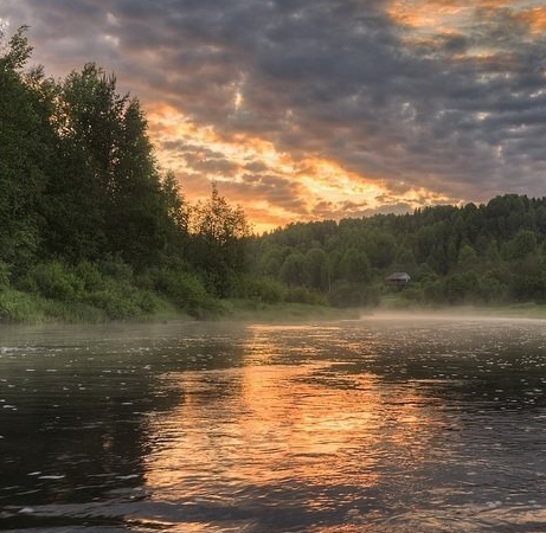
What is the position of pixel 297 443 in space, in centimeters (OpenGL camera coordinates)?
(39, -276, -1006)

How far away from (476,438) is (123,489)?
569 cm

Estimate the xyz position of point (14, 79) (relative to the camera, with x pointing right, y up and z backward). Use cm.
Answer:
(-2078, 1503, -5491)

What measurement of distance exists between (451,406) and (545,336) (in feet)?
126

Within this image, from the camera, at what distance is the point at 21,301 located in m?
49.2

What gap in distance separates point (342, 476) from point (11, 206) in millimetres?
53826

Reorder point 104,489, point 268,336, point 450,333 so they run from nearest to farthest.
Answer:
point 104,489 → point 268,336 → point 450,333

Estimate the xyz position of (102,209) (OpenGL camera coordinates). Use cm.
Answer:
(-1838, 616, -7244)

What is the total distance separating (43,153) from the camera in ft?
214

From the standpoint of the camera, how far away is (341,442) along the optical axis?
10.1m

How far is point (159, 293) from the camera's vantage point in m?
75.2

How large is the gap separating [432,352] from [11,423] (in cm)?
2332

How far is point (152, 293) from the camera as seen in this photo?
71.5 m

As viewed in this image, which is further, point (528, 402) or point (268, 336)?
point (268, 336)

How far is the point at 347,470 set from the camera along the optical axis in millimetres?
8313

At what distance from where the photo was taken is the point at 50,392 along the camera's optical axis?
16.2 m

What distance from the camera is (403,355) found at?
28.9m

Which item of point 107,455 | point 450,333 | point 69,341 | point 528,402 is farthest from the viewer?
point 450,333

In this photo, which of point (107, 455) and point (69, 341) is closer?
point (107, 455)

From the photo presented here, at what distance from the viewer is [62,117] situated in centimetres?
7372

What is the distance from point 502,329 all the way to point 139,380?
168ft

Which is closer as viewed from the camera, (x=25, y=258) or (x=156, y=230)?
(x=25, y=258)

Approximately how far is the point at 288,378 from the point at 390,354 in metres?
11.3
